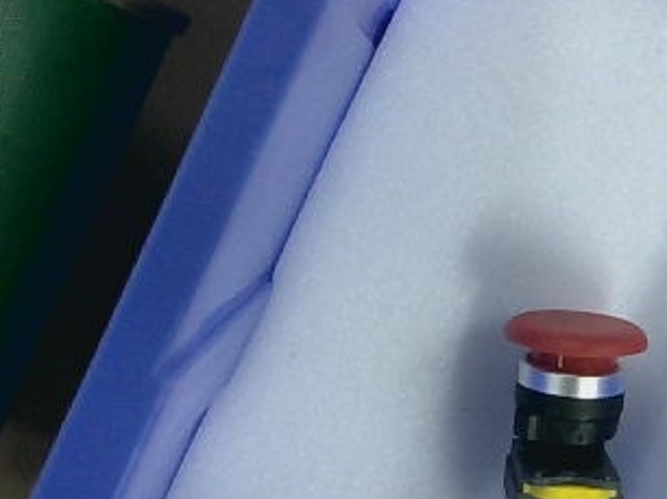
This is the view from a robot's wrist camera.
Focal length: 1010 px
i need the depth for pixel (x=626, y=151)
Answer in a sentence. The depth of pixel (x=626, y=151) is 296 millimeters.
how far away is pixel (x=628, y=136) from the camera in this shot
Answer in a sentence. The distance between the camera and pixel (x=628, y=136) comes out to 296 millimeters.
which is nearer, pixel (x=90, y=127) or pixel (x=144, y=201)
Answer in a sentence. The nearer to the camera, of pixel (x=90, y=127) and pixel (x=144, y=201), is pixel (x=90, y=127).
What distance is pixel (x=140, y=236) from the camera at? Answer in a sentence. From where the picture was taken, pixel (x=140, y=236) is about 323 millimeters away.
Distance from pixel (x=140, y=236) to pixel (x=628, y=136)? Answer in a sentence. The straight-line distance between pixel (x=628, y=136) and pixel (x=140, y=236) is 153 millimeters.
Guess how far pixel (x=461, y=186) is from the lens. Answer in a sentence. Seen from the camera, pixel (x=461, y=186) lies at a depth of 303 millimeters.
Say the depth of pixel (x=591, y=312). Answer in a sentence. The distance between the camera and pixel (x=591, y=312) comes out to 297 millimeters.
